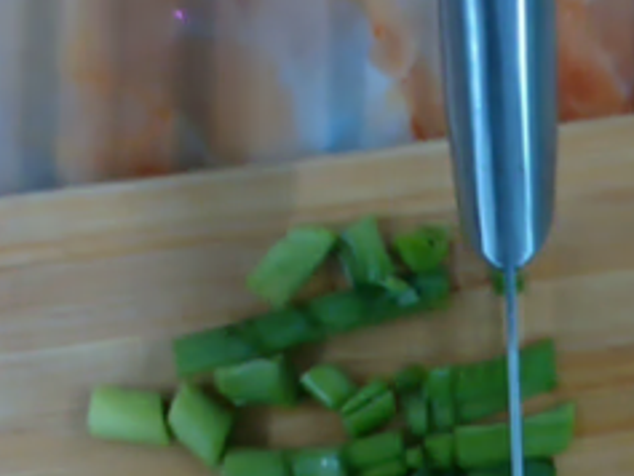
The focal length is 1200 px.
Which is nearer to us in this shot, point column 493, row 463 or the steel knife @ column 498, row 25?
steel knife @ column 498, row 25
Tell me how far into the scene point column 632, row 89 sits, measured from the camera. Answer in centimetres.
31
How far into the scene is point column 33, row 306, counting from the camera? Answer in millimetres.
318
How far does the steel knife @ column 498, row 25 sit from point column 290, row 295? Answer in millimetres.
154
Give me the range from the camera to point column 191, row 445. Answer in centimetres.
30
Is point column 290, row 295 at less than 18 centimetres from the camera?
nope
